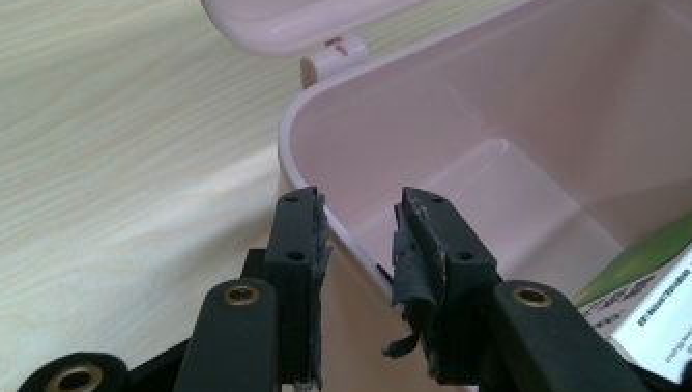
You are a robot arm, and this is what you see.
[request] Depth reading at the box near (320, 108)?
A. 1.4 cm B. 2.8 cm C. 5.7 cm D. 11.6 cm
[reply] D
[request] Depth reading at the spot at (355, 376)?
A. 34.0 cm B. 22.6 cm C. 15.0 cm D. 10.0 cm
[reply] C
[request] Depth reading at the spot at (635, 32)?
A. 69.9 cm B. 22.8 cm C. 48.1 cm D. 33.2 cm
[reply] B
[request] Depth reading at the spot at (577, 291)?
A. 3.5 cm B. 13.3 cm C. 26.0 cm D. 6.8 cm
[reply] C
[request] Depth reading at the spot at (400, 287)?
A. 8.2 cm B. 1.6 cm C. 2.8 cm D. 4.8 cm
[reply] A
